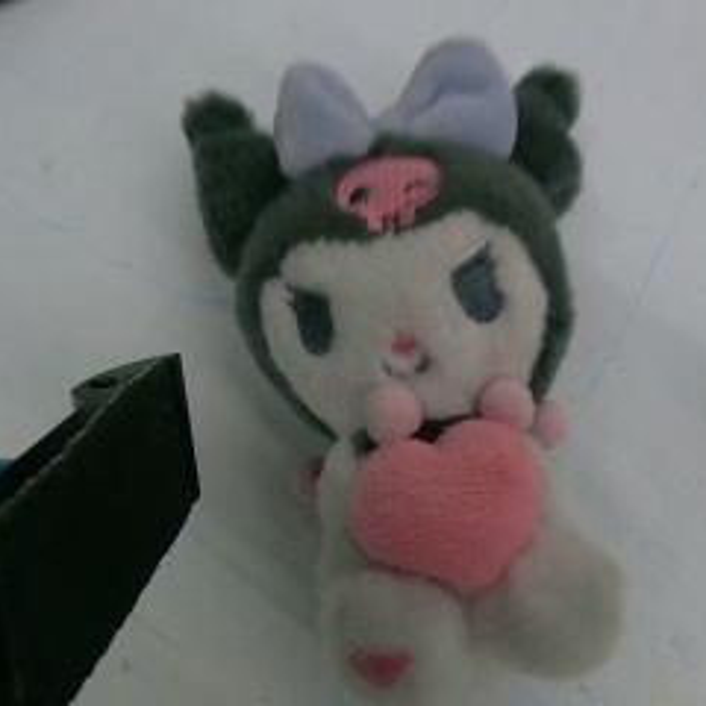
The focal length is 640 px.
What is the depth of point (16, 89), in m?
0.168
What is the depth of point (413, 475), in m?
0.094
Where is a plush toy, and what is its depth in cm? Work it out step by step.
Position in the image: (380, 216)
Opposite edges: (381, 114), (490, 660)
Size in pixels = √((490 - 381)² + (660 - 114)²) = 557 px
Actual size ≈ 9.8 cm
Distance = focal length · actual size / size in pixels = 640 · 9.8 / 557 = 11.3 cm
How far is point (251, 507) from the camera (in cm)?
14.2
